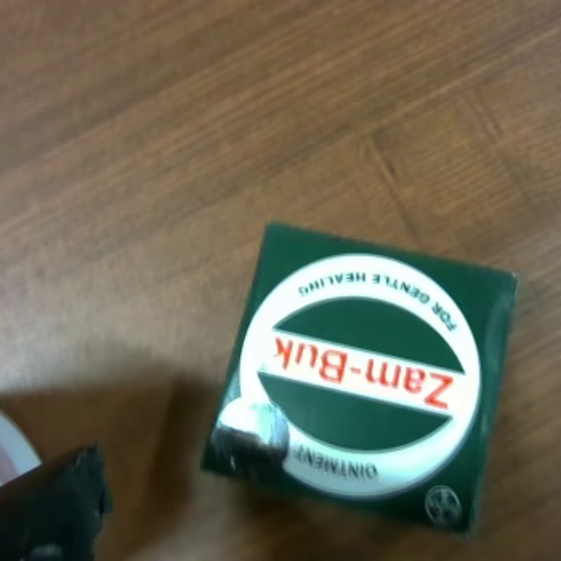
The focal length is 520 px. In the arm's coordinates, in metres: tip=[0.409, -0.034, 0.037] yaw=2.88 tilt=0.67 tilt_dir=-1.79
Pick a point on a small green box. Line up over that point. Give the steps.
Small green box: pixel (356, 419)
Where the gripper would land: (354, 458)
Offset right in the picture ≈ 0.001 m
Offset up in the picture ≈ 0.009 m
Picture right, in the arm's axes = (cos(yaw), sin(yaw)) = (cos(2.88), sin(2.88)) = (-0.966, 0.259)
Picture up, in the arm's axes = (-sin(yaw), cos(yaw)) = (-0.259, -0.966)
Move = offset right * picture right + offset up * picture up = 0.001 * (-0.966, 0.259) + 0.009 * (-0.259, -0.966) = (-0.003, -0.008) m
New position = tip + move = (0.409, -0.034) + (-0.003, -0.008) = (0.406, -0.042) m
Distance to move = sqrt((-0.003)^2 + (-0.008)^2) = 0.009 m
Lined up to begin with (within 0.02 m)? 0.009 < 0.02, so yes
